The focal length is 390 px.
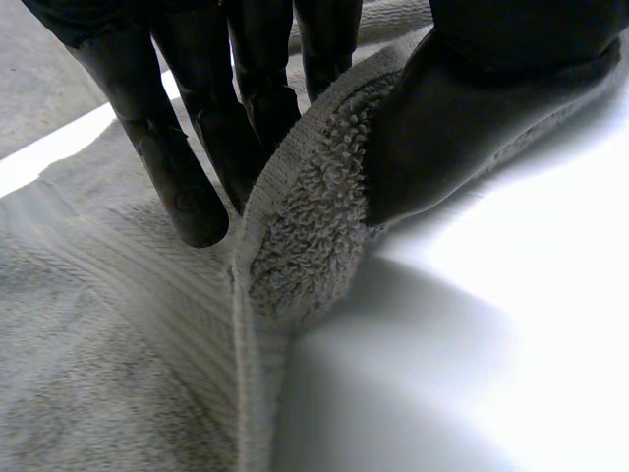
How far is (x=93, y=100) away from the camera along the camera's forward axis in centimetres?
59.5

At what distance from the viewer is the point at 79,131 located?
0.532 m

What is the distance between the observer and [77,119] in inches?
22.92

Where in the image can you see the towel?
(306,227)

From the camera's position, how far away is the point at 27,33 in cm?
52.1
